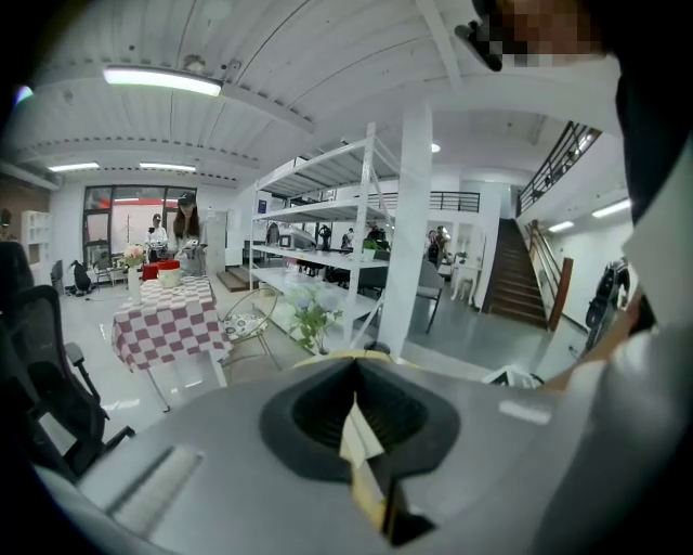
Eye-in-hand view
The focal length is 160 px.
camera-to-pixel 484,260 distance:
2.48 m.
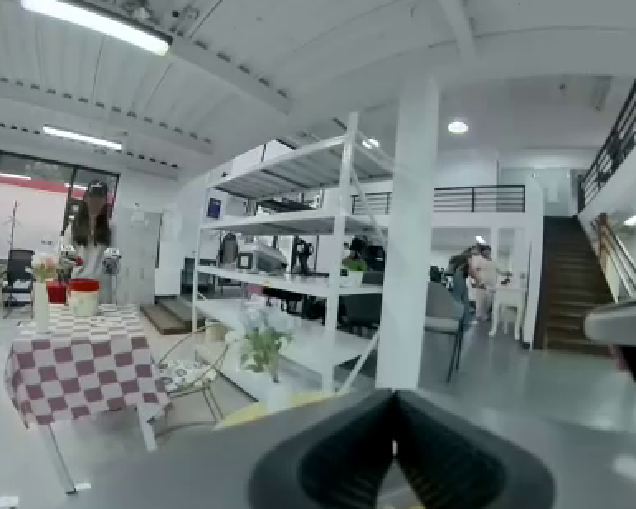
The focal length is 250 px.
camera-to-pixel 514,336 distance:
2.69 m.
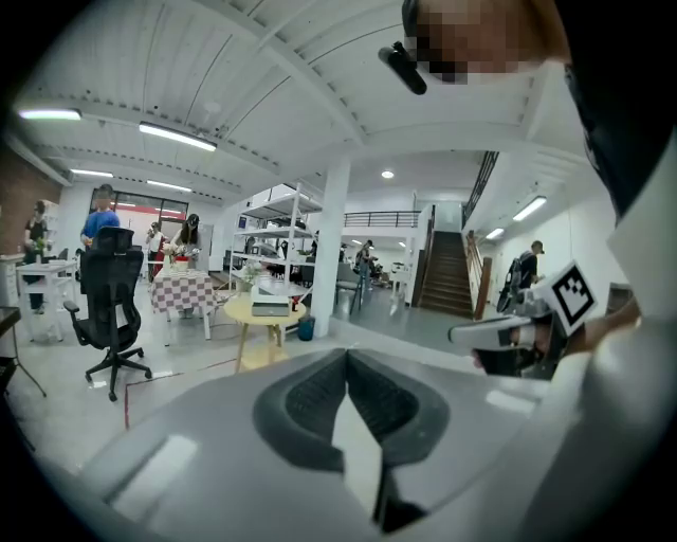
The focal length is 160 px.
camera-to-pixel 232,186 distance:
3.61 m.
